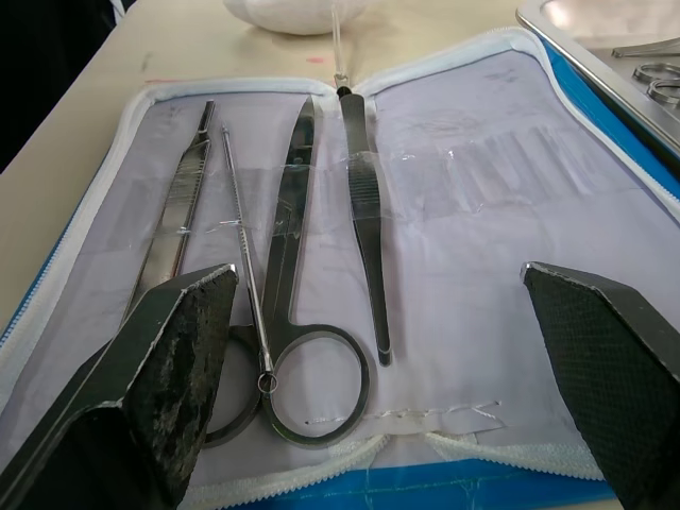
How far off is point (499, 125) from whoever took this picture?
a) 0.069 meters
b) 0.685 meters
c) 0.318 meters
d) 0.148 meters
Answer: d
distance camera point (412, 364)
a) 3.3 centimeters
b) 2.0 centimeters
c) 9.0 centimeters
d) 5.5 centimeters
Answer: c
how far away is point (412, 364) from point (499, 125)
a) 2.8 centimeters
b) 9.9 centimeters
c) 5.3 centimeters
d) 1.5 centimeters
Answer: b
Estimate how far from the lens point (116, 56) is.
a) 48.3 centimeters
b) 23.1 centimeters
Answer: b
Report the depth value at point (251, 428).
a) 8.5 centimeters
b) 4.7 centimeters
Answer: a
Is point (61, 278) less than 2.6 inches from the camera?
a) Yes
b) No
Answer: b
